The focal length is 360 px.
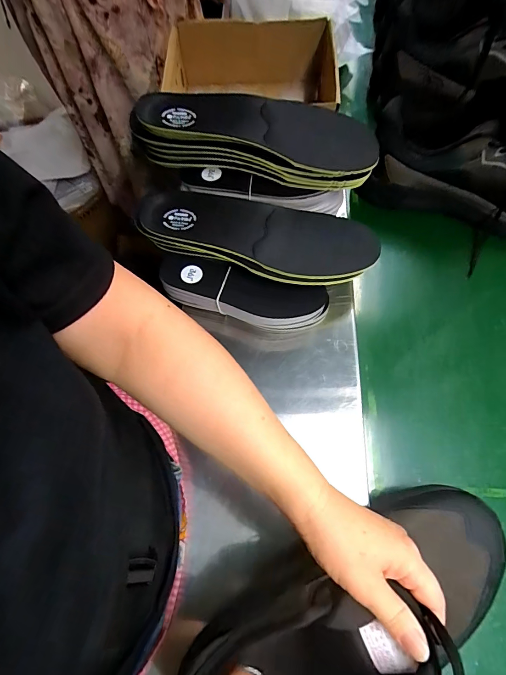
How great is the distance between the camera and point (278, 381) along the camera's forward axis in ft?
1.494

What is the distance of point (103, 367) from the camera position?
0.250 meters

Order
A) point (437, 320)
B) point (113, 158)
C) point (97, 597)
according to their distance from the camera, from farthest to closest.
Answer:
point (113, 158)
point (437, 320)
point (97, 597)

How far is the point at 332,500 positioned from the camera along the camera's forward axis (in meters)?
0.250

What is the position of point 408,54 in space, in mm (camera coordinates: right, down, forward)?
(247, -450, 573)

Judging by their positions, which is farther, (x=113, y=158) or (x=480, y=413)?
(x=113, y=158)

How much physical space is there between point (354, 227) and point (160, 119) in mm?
265

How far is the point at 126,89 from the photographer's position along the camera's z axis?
0.704 m

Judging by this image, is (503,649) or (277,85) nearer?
(503,649)

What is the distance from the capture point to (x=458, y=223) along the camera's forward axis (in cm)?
54.3

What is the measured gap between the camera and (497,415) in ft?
1.489

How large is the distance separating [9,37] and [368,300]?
0.851 metres

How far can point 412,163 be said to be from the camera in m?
0.497

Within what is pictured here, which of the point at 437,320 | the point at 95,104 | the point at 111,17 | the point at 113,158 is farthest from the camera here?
the point at 113,158

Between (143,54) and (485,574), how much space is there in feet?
3.004

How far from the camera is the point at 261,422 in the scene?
0.260 metres

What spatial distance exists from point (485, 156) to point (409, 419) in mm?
353

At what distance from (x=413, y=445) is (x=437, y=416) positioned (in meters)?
0.052

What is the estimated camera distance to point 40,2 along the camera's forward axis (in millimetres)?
597

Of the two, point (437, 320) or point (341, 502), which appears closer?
point (341, 502)

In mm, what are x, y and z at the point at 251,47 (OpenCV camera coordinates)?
(-3, -465, 577)

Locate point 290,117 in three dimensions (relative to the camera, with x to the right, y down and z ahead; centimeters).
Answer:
(4.7, -27.3, 44.8)

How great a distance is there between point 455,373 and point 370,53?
0.588m
